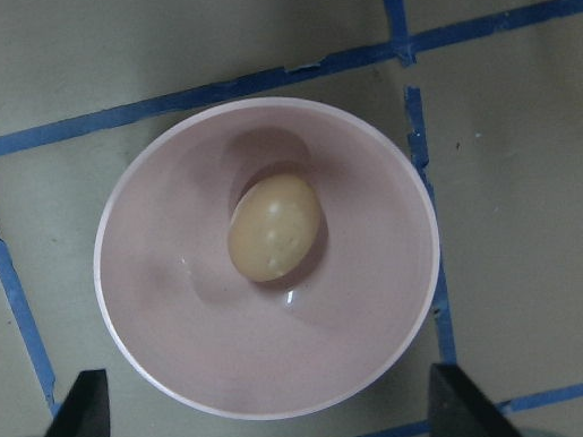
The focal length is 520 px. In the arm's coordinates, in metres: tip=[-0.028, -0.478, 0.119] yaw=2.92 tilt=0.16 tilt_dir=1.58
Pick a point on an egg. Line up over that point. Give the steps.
Egg: pixel (277, 216)
Where the gripper would land: (243, 266)
Error right in the picture ≈ 0.016 m
Error up in the picture ≈ 0.024 m
Picture right, in the arm's axes = (cos(yaw), sin(yaw)) = (cos(2.92), sin(2.92)) = (-0.976, 0.220)
Picture up, in the arm's axes = (-sin(yaw), cos(yaw)) = (-0.220, -0.976)
Move = error right · picture right + error up · picture up = 0.016 · (-0.976, 0.220) + 0.024 · (-0.220, -0.976) = (-0.021, -0.020) m
Target = tip + move = (-0.028, -0.478) + (-0.021, -0.020) = (-0.049, -0.498) m
Length of the move = √((-0.021)² + (-0.020)²) = 0.029 m
Already lined up (within 0.02 m)? 0.029 ≥ 0.02, so no
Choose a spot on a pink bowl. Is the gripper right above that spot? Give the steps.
Pink bowl: pixel (237, 349)
Where the gripper would land: (243, 266)
Error right in the picture ≈ -0.003 m
Error up in the picture ≈ -0.040 m
Picture right, in the arm's axes = (cos(yaw), sin(yaw)) = (cos(2.92), sin(2.92)) = (-0.976, 0.220)
Picture up, in the arm's axes = (-sin(yaw), cos(yaw)) = (-0.220, -0.976)
Move = error right · picture right + error up · picture up = -0.003 · (-0.976, 0.220) + (-0.040) · (-0.220, -0.976) = (0.012, 0.038) m
Target = tip + move = (-0.028, -0.478) + (0.012, 0.038) = (-0.016, -0.440) m
Length of the move = √(0.012² + 0.038²) = 0.040 m
Lined up (within 0.02 m)? 0.040 ≥ 0.02, so no
